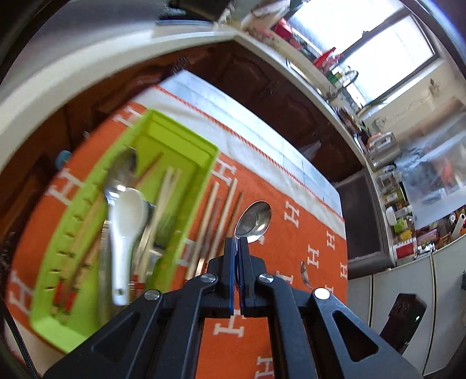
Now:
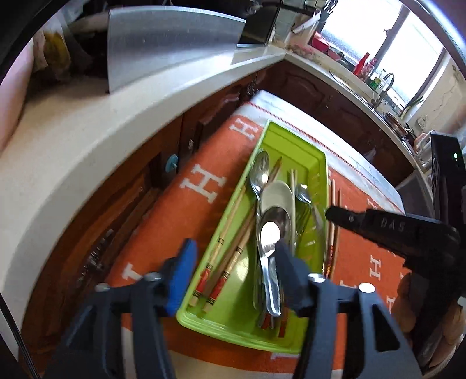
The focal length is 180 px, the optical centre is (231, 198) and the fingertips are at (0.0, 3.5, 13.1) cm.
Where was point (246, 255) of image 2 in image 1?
[95, 271]
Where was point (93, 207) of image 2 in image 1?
out of view
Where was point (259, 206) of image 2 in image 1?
[107, 218]
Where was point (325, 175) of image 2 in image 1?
[212, 177]
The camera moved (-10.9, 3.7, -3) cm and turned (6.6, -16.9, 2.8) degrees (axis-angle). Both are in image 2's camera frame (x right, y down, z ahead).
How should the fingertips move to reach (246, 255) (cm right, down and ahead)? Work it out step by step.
Match in image 1: (95, 271)
Lens distortion: too large to triangulate
Depth by eye ≈ 19.0 cm
Right of the camera ≈ 1.6 cm
Down from the camera ≈ 6.2 cm
From the fingertips = (right, down, depth) - fingertips = (1.6, 6.2, 19.0) - (0.0, 3.5, 13.1) = (1.6, 2.7, 5.9) cm
Between the fingers? no
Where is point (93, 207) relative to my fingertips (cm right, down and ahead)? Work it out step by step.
Match in image 1: out of view, so can't triangulate
Depth by eye ≈ 15.1 cm
Right of the camera ≈ -14.9 cm
Down from the camera ≈ 1.0 cm
From the fingertips = (right, down, depth) - fingertips = (-14.9, 1.0, 15.1) - (0.0, 3.5, 13.1) = (-14.9, -2.5, 2.0) cm
Between the fingers? no
